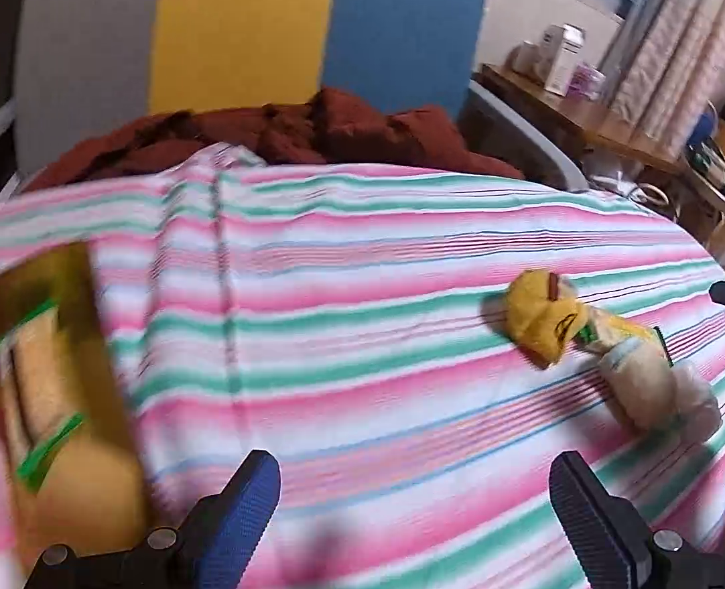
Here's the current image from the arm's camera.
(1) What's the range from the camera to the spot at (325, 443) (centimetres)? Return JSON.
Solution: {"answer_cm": 22.8}
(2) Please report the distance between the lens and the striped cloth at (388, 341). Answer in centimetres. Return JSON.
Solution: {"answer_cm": 29.4}
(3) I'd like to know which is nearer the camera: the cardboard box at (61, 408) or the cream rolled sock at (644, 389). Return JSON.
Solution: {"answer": "cardboard box"}
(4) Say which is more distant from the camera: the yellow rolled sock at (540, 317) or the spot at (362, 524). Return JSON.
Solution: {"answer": "yellow rolled sock at (540, 317)"}
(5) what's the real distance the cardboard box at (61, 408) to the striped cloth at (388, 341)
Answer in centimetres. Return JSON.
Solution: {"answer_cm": 22.7}
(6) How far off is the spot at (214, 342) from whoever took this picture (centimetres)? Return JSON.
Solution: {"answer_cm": 25.8}
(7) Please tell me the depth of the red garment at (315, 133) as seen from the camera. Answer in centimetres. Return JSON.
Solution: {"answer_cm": 71.2}
